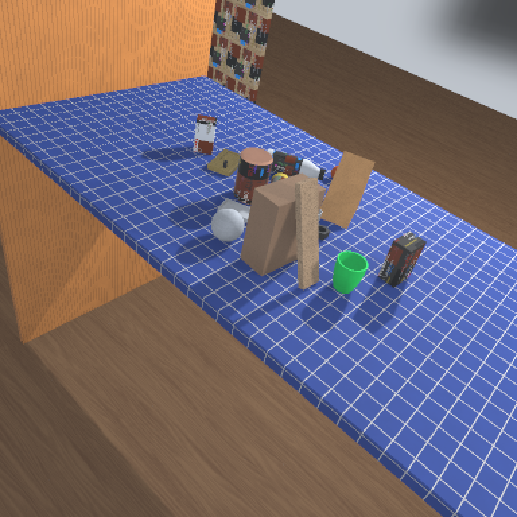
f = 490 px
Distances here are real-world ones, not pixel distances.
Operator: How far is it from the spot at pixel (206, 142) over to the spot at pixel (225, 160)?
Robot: 9.1 cm
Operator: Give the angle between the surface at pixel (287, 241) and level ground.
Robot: 90°
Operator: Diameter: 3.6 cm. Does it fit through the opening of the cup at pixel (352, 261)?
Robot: yes
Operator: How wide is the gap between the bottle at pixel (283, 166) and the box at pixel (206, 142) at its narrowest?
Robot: 13.9 cm
